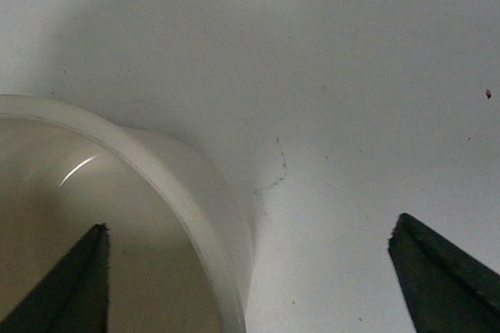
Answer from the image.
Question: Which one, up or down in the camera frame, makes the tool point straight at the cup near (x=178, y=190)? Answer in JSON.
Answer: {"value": "up"}

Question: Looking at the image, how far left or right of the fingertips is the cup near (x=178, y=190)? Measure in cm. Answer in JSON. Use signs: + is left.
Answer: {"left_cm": 1.0}

